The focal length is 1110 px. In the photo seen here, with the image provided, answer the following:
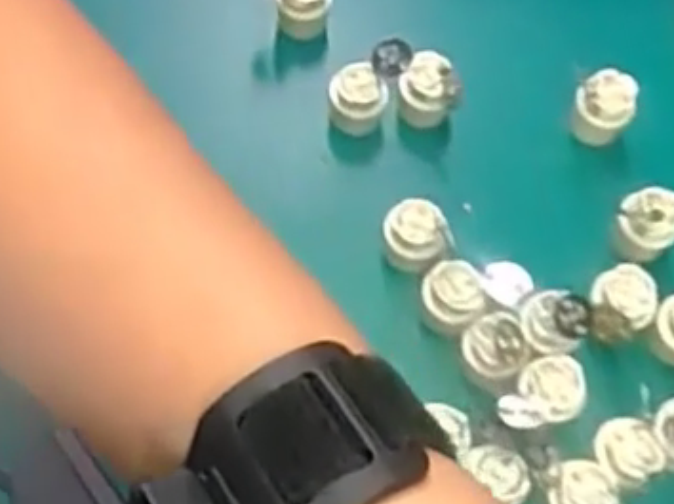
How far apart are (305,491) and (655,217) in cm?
22.6

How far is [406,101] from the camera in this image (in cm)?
42.1

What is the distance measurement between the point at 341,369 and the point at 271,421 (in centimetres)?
1.8

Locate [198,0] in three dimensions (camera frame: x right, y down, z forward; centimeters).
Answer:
(-6.4, -11.6, 50.3)

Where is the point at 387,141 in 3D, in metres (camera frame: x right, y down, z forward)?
(0.020, -0.044, 0.437)

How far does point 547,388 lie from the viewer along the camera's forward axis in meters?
0.379

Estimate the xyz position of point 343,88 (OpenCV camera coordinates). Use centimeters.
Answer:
(0.2, -6.1, 41.2)

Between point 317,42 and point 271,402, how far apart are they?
255 millimetres

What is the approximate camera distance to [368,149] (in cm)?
44.0

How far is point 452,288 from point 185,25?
20.8cm

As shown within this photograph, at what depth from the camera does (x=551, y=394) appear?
37.8cm

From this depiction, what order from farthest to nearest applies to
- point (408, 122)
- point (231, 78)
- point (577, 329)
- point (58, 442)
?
point (231, 78) > point (408, 122) > point (577, 329) > point (58, 442)

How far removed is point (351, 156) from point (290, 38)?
5.4cm

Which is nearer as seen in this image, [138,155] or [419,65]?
[138,155]

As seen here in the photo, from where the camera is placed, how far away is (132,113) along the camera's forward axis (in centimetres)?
27.0

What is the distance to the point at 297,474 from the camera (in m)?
0.209

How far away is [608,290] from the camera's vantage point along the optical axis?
39.0 centimetres

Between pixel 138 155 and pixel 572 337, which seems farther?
pixel 572 337

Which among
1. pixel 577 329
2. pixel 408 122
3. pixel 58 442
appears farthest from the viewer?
pixel 408 122

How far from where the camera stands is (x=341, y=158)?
44.3 centimetres

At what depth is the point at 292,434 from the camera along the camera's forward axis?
0.703ft

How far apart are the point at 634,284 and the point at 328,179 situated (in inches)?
5.01
